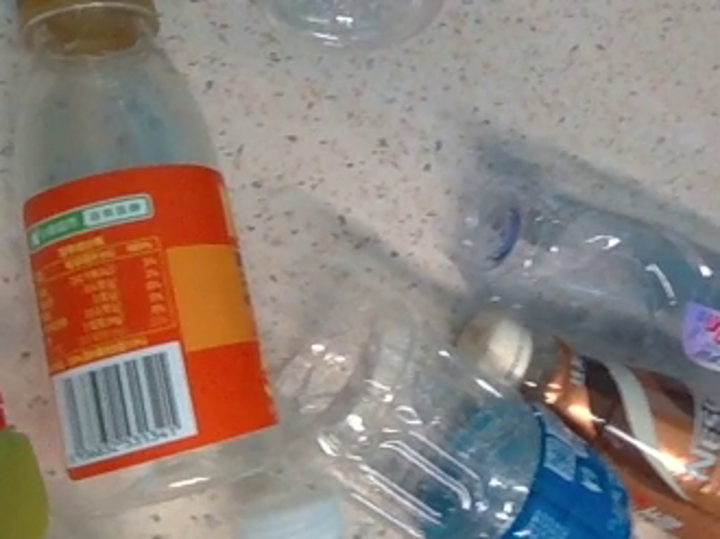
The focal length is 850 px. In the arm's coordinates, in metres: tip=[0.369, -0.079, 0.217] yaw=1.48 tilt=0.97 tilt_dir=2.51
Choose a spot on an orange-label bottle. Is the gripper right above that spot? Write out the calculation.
Orange-label bottle: pixel (156, 367)
Where the gripper would land: (102, 458)
Gap right in the picture ≈ 0.009 m
Gap up in the picture ≈ 0.022 m
Picture right, in the arm's axes = (cos(yaw), sin(yaw)) = (cos(1.48), sin(1.48)) = (0.091, 0.996)
Picture up, in the arm's axes = (-sin(yaw), cos(yaw)) = (-0.996, 0.091)
Move = gap right × picture right + gap up × picture up = 0.009 × (0.091, 0.996) + 0.022 × (-0.996, 0.091) = (-0.021, 0.011) m
Goal = tip + move = (0.369, -0.079) + (-0.021, 0.011) = (0.348, -0.068) m
Length of the move = √((-0.021)² + 0.011²) = 0.024 m
Lined up (within 0.02 m)? 0.024 ≥ 0.02, so no
